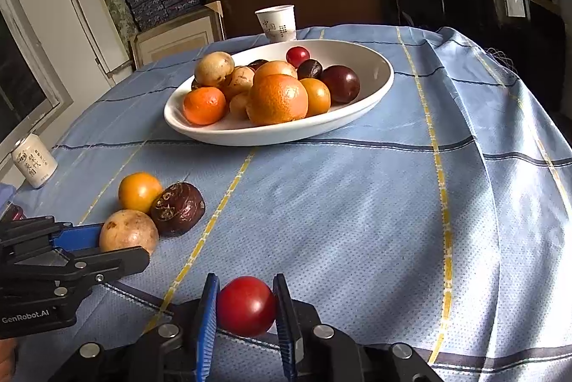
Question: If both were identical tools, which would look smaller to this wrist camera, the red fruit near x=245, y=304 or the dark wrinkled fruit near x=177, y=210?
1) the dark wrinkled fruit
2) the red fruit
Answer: 1

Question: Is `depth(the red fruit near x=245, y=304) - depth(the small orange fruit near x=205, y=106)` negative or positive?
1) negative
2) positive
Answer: 1

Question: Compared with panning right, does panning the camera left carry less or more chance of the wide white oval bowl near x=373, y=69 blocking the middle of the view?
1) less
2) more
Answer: 1

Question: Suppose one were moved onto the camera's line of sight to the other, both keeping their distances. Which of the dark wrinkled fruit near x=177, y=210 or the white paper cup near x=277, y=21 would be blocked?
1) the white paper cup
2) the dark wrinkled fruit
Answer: 1

